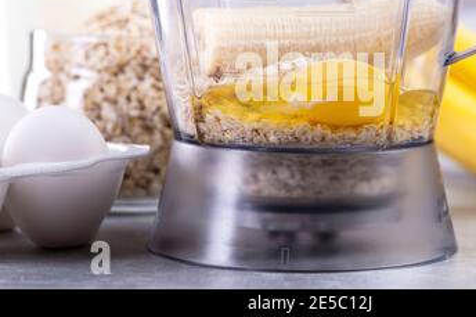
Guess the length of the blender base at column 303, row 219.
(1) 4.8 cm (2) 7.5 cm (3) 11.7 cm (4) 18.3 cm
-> 3
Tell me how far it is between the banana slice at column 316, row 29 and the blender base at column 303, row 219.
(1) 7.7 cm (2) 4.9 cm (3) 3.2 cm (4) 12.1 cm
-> 1
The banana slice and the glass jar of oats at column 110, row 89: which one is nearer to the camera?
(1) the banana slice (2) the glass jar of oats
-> 1
